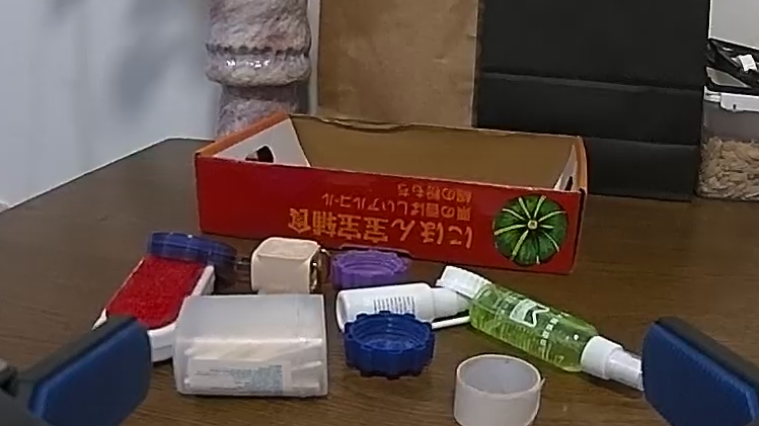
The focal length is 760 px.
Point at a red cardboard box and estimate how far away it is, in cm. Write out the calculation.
Position in the image: (428, 192)
Edge pixels: (195, 174), (582, 206)
Apparent size = √((582 − 195)² + (206 − 174)²) = 388 px
Actual size ≈ 32.4 cm
Distance from the camera = focal length × actual size / apparent size = 760 × 32.4 / 388 = 63.5 cm
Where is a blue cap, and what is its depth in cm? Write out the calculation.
Position in the image: (383, 343)
Edge pixels: (344, 344), (434, 344)
Apparent size = 434 − 344 = 90 px
Actual size ≈ 5.2 cm
Distance from the camera = focal length × actual size / apparent size = 760 × 5.2 / 90 = 43.9 cm
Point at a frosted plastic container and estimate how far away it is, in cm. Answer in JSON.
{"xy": [236, 343], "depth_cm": 38.5}
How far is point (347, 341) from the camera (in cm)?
42.8
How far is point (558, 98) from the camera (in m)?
0.830
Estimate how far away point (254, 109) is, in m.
0.909
